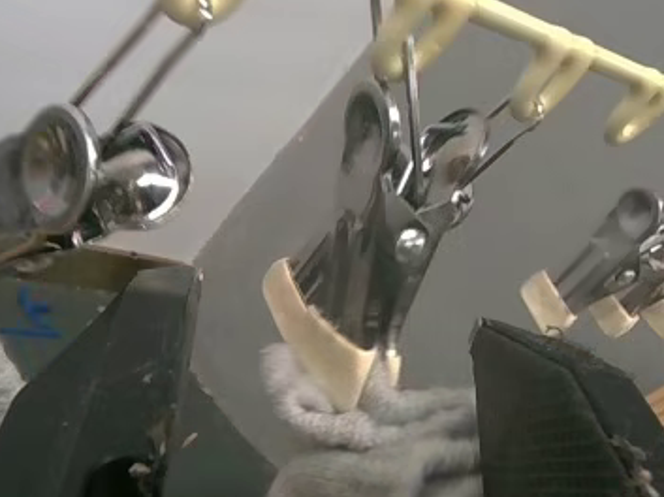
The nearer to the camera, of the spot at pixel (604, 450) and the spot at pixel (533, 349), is the spot at pixel (604, 450).
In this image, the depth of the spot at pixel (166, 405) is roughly seventy-one millimetres.
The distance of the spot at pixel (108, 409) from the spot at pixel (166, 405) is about six millimetres.
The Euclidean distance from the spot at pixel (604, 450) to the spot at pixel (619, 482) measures four millimetres.
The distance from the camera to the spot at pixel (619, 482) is seventy millimetres.
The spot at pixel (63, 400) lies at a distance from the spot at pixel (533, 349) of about fifty-seven millimetres.
